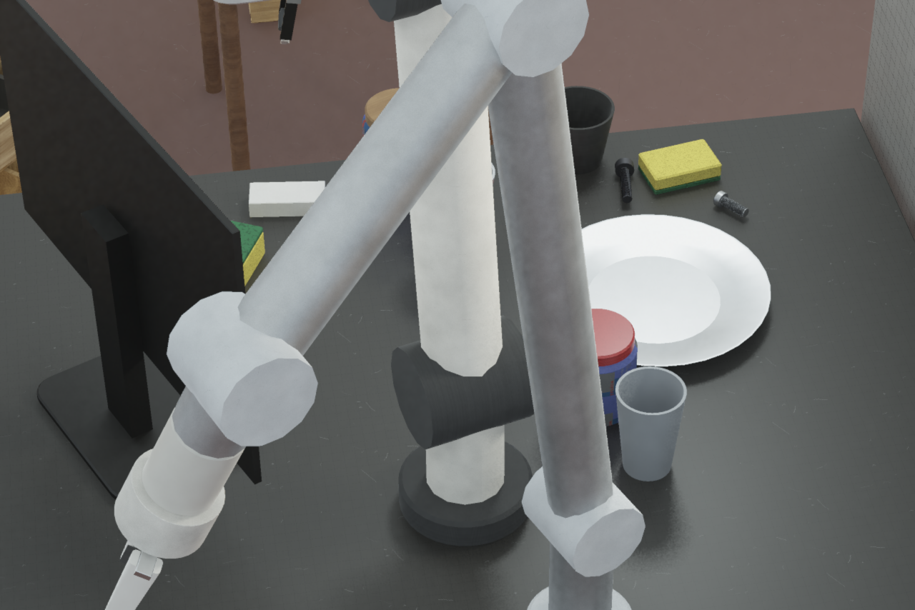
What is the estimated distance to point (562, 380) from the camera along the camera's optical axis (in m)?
2.161

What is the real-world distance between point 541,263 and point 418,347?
0.412m

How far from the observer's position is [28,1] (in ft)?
14.432

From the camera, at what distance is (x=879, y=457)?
8.657 feet

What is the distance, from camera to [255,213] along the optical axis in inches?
115.98

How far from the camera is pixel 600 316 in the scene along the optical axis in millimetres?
2655

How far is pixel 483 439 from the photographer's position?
249.1cm

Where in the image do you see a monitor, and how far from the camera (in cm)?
(112,243), 248.6 cm

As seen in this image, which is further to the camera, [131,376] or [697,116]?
[697,116]

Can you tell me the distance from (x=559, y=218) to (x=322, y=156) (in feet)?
6.738

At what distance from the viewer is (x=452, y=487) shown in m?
2.532

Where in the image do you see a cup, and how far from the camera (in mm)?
(649,420), 2544 mm

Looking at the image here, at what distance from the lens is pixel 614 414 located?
266.3 centimetres

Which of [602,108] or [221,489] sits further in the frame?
[602,108]

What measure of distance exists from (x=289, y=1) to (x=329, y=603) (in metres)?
0.645

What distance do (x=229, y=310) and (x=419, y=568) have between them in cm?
74.0

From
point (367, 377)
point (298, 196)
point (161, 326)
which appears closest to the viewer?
point (161, 326)

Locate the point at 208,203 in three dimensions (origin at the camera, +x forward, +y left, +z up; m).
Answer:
(2.274, 0.226, 0.092)

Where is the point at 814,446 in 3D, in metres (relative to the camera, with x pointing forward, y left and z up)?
(2.652, -0.377, -0.150)
